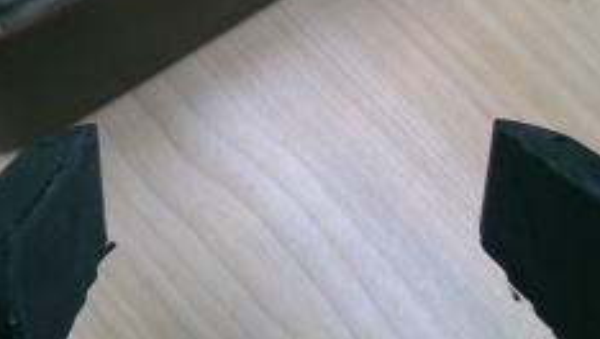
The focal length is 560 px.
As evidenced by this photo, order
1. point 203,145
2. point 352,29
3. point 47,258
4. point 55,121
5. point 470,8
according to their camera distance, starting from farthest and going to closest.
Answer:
1. point 470,8
2. point 352,29
3. point 203,145
4. point 55,121
5. point 47,258

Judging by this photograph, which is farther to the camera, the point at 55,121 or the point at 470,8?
the point at 470,8

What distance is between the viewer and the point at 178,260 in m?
0.174

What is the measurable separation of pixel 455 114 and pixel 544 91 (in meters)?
0.046

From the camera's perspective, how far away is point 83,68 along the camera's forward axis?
6.03 inches

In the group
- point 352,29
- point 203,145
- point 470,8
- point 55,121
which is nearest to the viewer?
point 55,121

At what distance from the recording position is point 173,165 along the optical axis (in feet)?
0.604

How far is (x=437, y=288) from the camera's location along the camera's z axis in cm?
19.6

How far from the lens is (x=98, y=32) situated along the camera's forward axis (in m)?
0.144

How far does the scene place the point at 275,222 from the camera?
0.188 metres

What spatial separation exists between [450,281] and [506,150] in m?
0.114

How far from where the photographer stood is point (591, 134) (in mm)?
239

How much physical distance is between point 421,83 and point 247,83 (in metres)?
0.071

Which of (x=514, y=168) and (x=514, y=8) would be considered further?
(x=514, y=8)

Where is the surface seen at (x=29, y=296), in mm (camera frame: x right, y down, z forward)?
(-33, 15, 66)

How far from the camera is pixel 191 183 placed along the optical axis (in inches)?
7.24

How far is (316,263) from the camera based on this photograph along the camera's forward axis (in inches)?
7.35

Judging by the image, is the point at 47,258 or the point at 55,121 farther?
the point at 55,121

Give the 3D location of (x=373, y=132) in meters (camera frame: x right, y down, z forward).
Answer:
(0.027, -0.014, 0.210)

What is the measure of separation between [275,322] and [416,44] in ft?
0.411

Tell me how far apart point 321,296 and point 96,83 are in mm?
98

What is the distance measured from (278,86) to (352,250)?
64 mm

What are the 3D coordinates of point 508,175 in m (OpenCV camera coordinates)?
(0.033, 0.001, 0.093)
